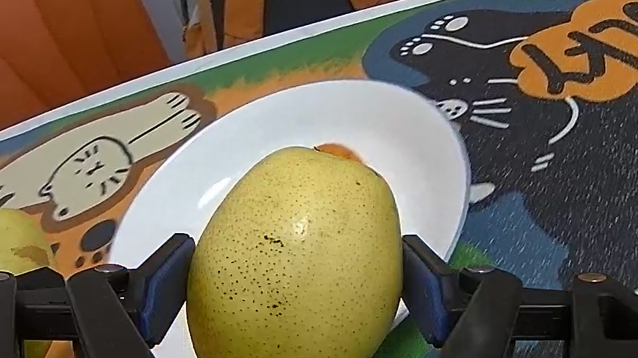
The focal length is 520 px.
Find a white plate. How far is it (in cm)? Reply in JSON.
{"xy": [388, 125], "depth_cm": 29.7}
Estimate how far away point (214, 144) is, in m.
0.343
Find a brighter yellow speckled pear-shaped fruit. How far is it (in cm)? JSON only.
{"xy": [295, 273], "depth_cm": 11.1}
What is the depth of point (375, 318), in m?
0.116
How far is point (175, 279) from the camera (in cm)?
11.9
